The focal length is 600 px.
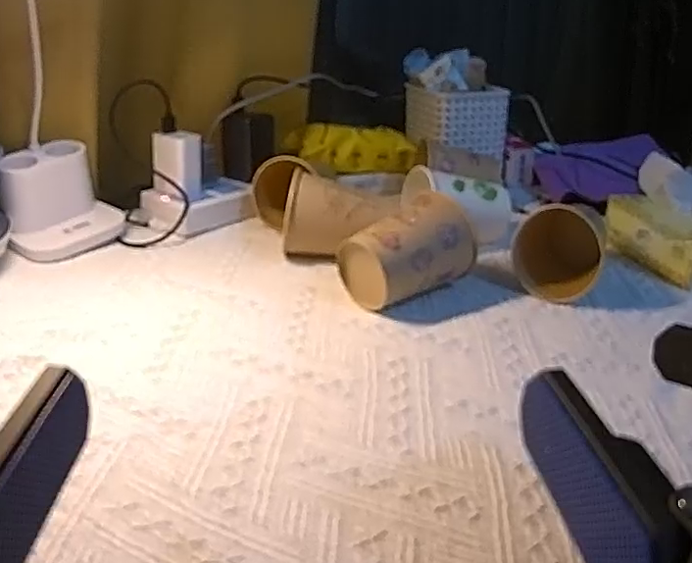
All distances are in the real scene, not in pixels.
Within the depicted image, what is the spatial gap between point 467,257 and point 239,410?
20.5cm

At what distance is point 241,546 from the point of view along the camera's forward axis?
22.4 centimetres

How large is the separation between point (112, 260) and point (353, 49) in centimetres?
42.8

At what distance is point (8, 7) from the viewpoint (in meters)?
0.40

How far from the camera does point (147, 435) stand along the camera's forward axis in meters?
0.28

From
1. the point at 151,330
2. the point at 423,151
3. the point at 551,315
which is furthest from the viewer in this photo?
the point at 423,151

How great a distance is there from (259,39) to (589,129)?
891 mm

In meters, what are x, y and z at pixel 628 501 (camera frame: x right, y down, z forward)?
(0.041, 0.033, 0.077)

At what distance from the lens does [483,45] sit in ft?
2.96

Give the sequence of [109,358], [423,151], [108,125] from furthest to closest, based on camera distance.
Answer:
[423,151] → [108,125] → [109,358]

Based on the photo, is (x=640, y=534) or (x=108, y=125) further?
(x=108, y=125)

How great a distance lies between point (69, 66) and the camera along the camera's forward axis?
0.46 m

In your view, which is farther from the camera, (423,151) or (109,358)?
(423,151)

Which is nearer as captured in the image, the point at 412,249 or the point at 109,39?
the point at 412,249

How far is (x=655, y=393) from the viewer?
13.02 inches

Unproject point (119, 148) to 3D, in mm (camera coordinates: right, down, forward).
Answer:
(-219, -126, 543)

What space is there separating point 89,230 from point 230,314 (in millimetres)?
175

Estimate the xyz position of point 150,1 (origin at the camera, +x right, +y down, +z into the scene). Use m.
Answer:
(-0.182, -0.261, 0.499)

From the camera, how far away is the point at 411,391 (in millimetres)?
333

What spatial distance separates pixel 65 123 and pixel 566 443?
1.696ft

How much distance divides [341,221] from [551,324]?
0.582 feet

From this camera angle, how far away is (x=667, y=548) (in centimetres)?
6.9

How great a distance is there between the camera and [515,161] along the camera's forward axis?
67.8cm
